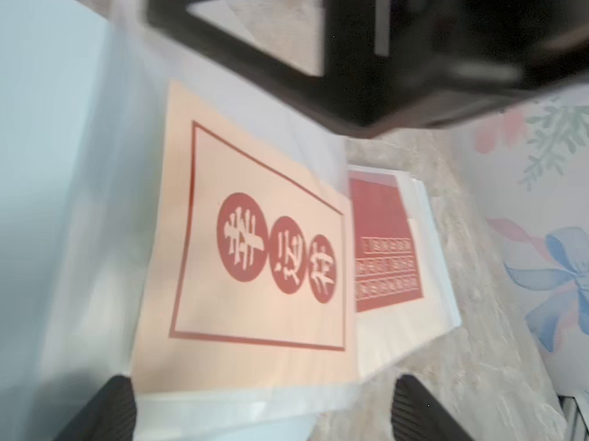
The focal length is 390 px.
Sideways distance, fingertips to the red card at 386,283?
[A] right 9.5 centimeters
[B] left 9.5 centimeters
A
How far must the end effector move forward until its tips are level with the red card at 386,283?
[A] 17.0 centimeters
[B] 34.0 centimeters
[C] 8.5 centimeters
[D] 68.3 centimeters
A
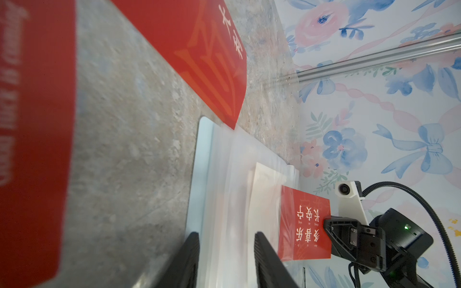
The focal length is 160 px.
Sideways distance, fingertips to the red card at 305,242?
[A] left 12.3 centimeters
[B] right 12.3 centimeters
B
How far must the end effector move forward until its tips are level with the red card at 305,242?
[A] 37.4 centimeters
[B] 19.3 centimeters
[C] 10.0 centimeters
[D] 5.2 centimeters
C
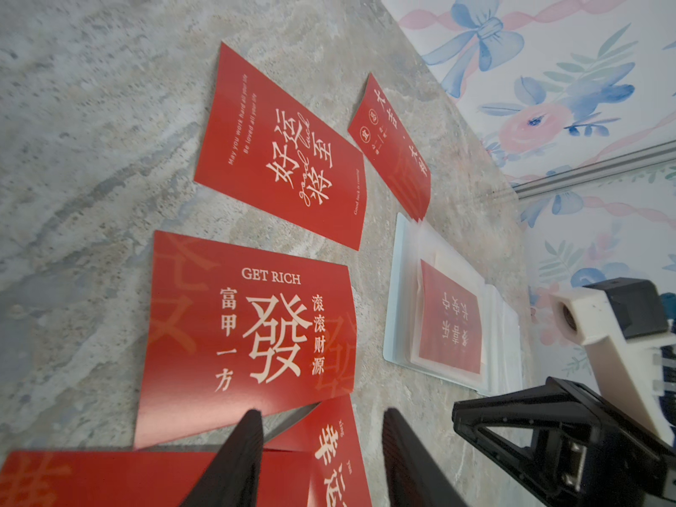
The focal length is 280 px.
Sideways distance, fingertips to the red card at 277,161?
[A] left 3.1 centimeters
[B] right 3.1 centimeters
A
How far must the end effector move forward until its tips are level with the red card at 277,161?
[A] 8.2 centimeters
[B] 13.6 centimeters
B
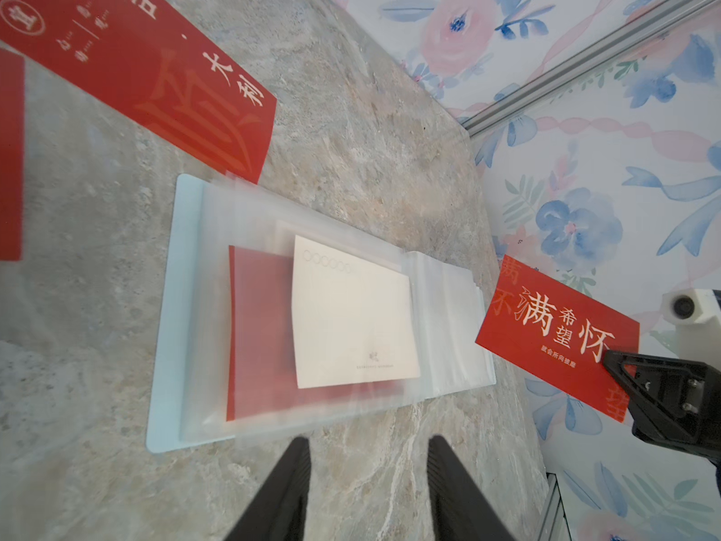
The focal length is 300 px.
Sideways distance, fingertips to the white-backed card at 353,336?
Left 1.2 centimeters
How far must the end effector move forward until its tips are level with the white-backed card at 353,336?
[A] 24.8 centimeters
[B] 11.7 centimeters
B
